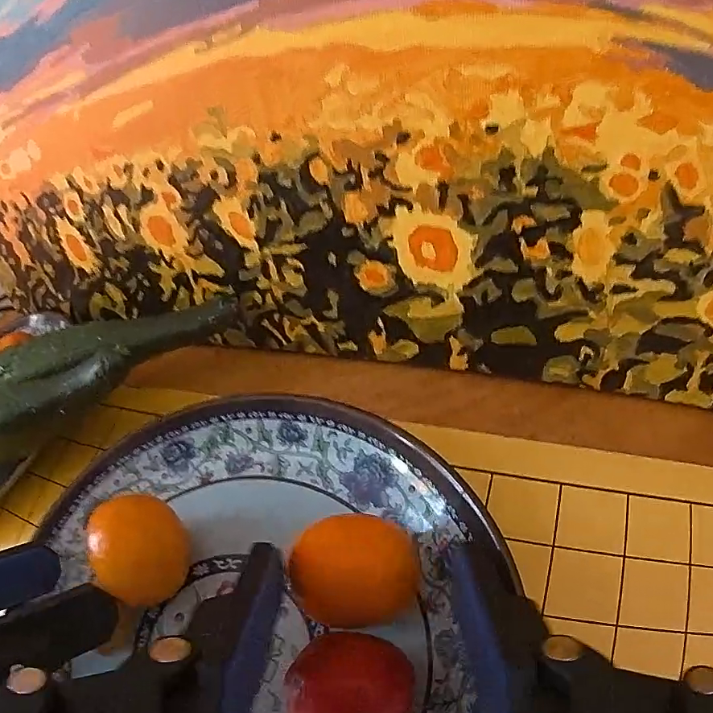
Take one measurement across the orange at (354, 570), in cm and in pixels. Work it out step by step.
True size ≈ 2.8 cm
Edges: (342, 514), (366, 626)
Size in pixels = √((366 - 342)² + (626 - 514)²) = 115 px
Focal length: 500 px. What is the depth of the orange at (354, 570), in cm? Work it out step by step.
Distance = focal length × true size / size in pixels = 500 × 2.8 / 115 = 12.2 cm
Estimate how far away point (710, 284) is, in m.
0.125
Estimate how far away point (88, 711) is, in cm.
6.1
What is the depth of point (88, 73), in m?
0.124
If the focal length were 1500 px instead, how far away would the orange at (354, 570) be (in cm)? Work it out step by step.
Distance = focal length × true size / size in pixels = 1500 × 2.8 / 115 = 36.5 cm
